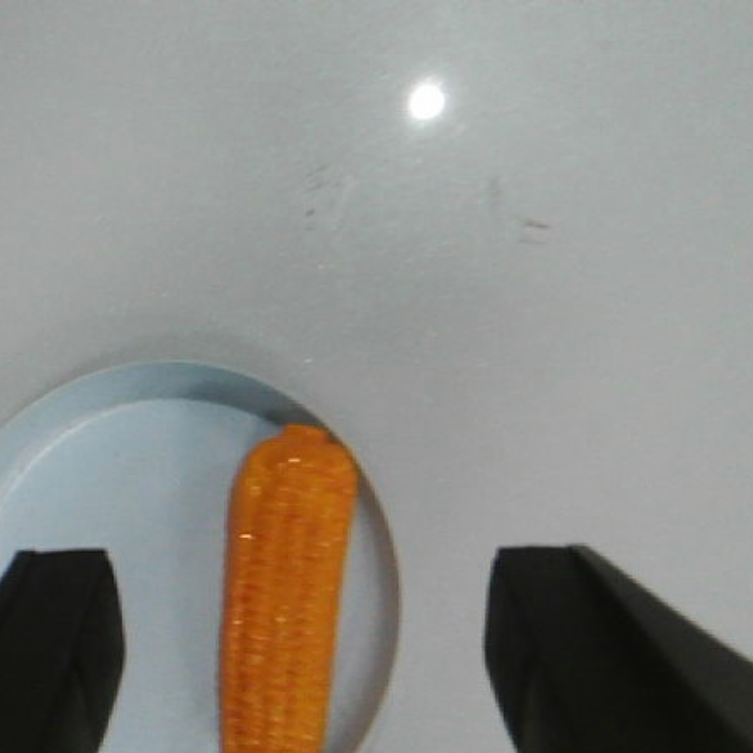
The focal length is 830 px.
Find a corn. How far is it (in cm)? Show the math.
Location: (294, 492)
Opposite edges: (224, 613), (337, 627)
Size in the image = √((337 - 224)² + (627 - 613)²) = 114 px
Actual size ≈ 3.9 cm
Distance = focal length × actual size / size in the image = 830 × 3.9 / 114 = 28.4 cm
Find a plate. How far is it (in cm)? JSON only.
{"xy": [121, 465], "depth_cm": 33.4}
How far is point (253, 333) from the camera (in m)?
0.339
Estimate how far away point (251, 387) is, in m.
0.322
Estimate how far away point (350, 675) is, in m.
0.316
